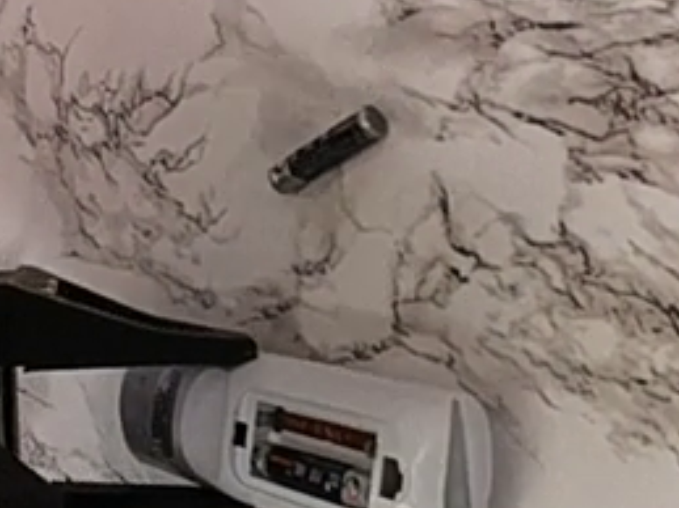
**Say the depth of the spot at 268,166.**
30.2 cm

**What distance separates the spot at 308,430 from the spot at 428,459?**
4.0 cm

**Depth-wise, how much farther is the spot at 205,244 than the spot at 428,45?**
5.1 cm

